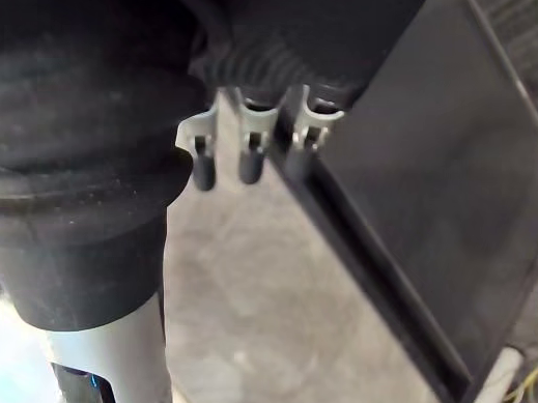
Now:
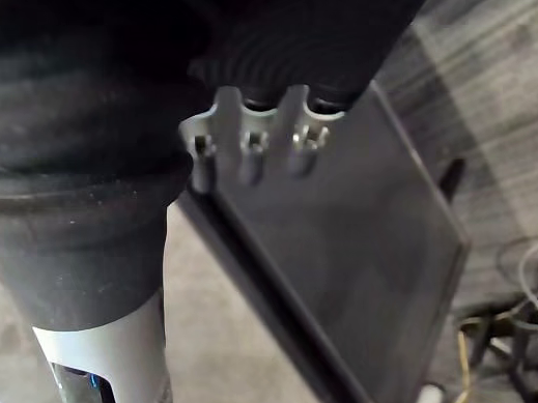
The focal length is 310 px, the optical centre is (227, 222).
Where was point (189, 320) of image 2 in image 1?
[269, 255]
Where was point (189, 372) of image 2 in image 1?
[271, 302]
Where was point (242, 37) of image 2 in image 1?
on the gripper
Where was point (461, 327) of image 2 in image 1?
out of view
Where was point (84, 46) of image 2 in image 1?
on the gripper
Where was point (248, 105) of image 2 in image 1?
on the gripper
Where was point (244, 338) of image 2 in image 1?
[322, 275]
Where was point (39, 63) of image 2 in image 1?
on the gripper
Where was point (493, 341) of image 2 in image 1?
out of view
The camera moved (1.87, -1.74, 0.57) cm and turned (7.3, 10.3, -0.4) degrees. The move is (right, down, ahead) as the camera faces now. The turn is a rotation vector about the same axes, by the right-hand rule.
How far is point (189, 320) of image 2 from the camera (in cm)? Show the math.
Match in image 1: (269, 255)
Lens distortion: small
Corrected for the turn = (269, 255) rotated by (-7.3, -10.3, 0.4) degrees = (213, 295)
Shift in y = 295 - 320 = -25 px
Pixels from centre = 295 - 222 = 73 px
Depth = (focal length * move down - pixels from centre * move ahead) / shift = (310 * (-1.74) - 73 * 0.57) / (-25) = (-539.4 - 41.61) / (-25) = -581.01 / (-25) = 23.2 cm
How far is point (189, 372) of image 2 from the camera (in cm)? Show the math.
Match in image 1: (271, 302)
Lens distortion: small
Corrected for the turn = (271, 302) rotated by (-7.3, -10.3, 0.4) degrees = (215, 345)
Shift in y = 345 - 372 = -27 px
Pixels from centre = 345 - 222 = 123 px
Depth = (focal length * move down - pixels from centre * move ahead) / shift = (310 * (-1.74) - 123 * 0.57) / (-27) = (-539.4 - 70.11) / (-27) = -609.51 / (-27) = 22.6 cm
